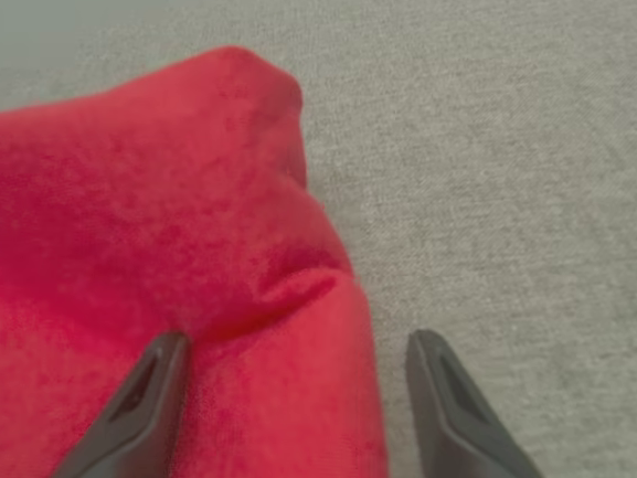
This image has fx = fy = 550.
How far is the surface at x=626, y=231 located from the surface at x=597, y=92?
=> ~54 millimetres
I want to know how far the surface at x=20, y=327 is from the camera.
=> ~104 millimetres
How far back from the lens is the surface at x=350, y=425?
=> ~85 millimetres
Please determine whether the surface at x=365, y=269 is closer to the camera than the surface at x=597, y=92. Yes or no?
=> yes
